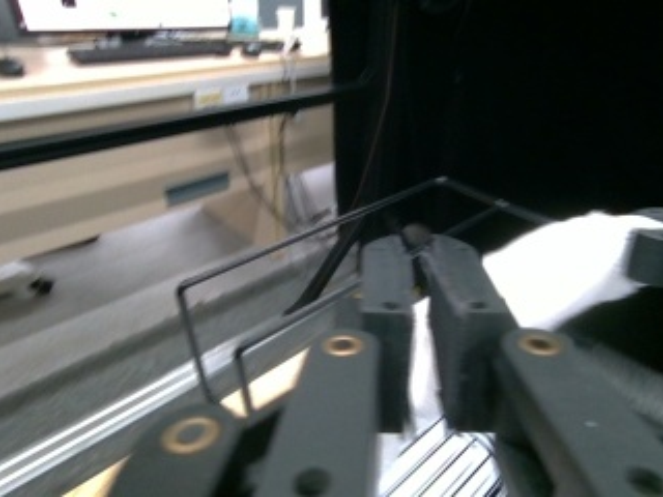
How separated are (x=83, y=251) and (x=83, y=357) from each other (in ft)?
1.95

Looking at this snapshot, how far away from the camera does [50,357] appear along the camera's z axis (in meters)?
1.36

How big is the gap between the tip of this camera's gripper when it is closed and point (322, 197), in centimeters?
182.1

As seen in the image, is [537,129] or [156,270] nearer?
[537,129]

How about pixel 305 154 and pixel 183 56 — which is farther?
pixel 305 154

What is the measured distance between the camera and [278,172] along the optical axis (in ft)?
5.32

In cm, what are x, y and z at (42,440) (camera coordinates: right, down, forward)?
(-69.7, 46.5, 114.5)

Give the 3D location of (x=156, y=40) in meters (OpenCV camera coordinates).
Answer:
(-0.556, -0.667, 1.483)

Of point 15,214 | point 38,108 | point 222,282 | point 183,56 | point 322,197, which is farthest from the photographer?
point 322,197

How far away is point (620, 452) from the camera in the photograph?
0.05m

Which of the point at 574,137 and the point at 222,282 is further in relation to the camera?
the point at 222,282

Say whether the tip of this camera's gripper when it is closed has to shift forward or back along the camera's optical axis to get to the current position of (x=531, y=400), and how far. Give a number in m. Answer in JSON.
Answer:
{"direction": "back", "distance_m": 0.056}

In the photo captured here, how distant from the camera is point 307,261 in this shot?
5.791ft

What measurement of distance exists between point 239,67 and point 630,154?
3.573 feet

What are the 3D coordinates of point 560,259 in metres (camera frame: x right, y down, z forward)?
(0.096, 0.005, 0.180)

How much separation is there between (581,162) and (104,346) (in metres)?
1.45

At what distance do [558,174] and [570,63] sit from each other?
0.950 ft

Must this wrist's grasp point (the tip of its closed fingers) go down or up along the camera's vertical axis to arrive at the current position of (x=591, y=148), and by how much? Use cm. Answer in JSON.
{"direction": "up", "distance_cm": 26.5}

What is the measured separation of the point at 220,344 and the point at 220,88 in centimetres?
76.0

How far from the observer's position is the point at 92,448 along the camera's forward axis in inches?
44.10

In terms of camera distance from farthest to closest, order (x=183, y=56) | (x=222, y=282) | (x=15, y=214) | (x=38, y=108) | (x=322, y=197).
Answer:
(x=322, y=197) → (x=222, y=282) → (x=183, y=56) → (x=15, y=214) → (x=38, y=108)

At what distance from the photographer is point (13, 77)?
110.4cm

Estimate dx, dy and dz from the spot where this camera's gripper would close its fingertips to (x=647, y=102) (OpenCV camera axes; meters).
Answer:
(0.694, -0.338, 0.840)

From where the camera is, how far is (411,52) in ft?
4.22

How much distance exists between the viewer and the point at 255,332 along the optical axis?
1444mm

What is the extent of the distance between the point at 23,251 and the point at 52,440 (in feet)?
1.56

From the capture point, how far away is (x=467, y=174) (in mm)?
1437
